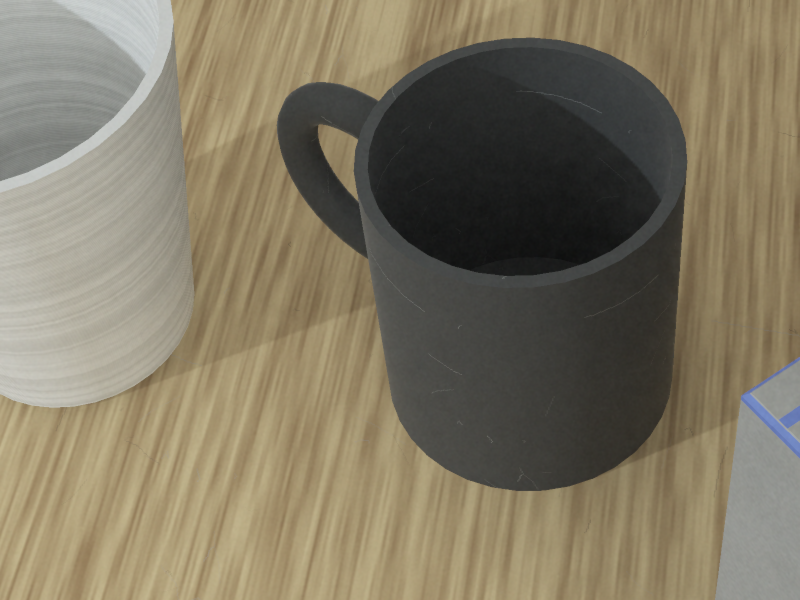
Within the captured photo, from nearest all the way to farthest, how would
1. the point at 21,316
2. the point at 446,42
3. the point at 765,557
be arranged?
the point at 765,557
the point at 21,316
the point at 446,42

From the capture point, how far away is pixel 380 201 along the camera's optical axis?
1.244ft

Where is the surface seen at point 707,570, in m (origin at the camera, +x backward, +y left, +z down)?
(-0.383, -0.070, 0.061)

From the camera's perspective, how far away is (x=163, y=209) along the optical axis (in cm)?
38.7

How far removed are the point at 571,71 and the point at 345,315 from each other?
95 millimetres

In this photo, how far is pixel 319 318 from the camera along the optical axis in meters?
0.436

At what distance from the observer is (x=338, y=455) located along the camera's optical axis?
41.0 centimetres

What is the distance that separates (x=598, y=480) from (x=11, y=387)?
146mm

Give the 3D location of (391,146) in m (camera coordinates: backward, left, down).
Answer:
(-0.378, 0.002, -0.034)

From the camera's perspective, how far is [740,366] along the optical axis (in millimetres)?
415

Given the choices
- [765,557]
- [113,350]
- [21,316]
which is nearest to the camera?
[765,557]

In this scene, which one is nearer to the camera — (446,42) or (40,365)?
(40,365)

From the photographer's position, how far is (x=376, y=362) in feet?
1.397

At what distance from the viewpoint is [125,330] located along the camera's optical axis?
405mm

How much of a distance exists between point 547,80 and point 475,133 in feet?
0.076

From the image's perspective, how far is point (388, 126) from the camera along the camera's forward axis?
0.373 metres

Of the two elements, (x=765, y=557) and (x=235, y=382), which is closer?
(x=765, y=557)

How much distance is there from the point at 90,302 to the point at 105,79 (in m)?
0.064

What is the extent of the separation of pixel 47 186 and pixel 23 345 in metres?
0.062

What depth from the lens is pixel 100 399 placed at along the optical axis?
425 mm

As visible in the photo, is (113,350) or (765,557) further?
(113,350)

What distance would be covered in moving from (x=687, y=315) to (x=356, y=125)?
0.103 meters

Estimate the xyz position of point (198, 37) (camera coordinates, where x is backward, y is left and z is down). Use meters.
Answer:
(-0.502, 0.060, -0.078)
